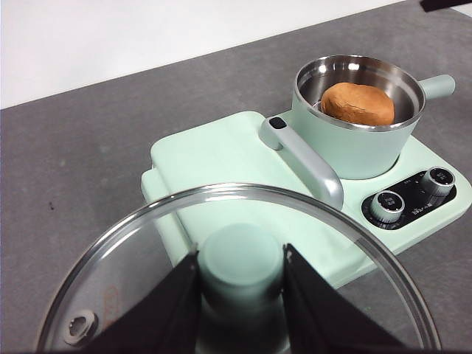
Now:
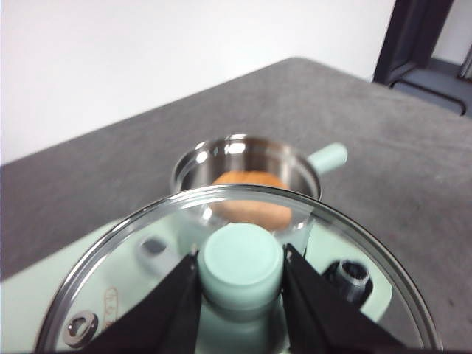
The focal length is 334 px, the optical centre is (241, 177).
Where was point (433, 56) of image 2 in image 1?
out of view
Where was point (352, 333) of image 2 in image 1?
on the gripper
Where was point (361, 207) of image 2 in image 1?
[456, 144]
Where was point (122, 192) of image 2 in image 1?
[242, 101]
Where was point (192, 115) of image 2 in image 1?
[306, 45]
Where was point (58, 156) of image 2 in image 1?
[194, 67]
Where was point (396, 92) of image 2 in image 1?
out of view
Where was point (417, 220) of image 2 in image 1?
out of view
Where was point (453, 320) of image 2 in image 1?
out of view
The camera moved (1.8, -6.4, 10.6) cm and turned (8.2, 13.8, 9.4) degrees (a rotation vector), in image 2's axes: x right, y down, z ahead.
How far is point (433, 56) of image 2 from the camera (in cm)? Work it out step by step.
Match in image 1: out of view, so can't triangulate
Depth ≈ 305.0 cm
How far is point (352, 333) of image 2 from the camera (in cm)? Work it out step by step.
Match in image 1: it moves with the camera, so can't triangulate
Depth ≈ 7.0 cm
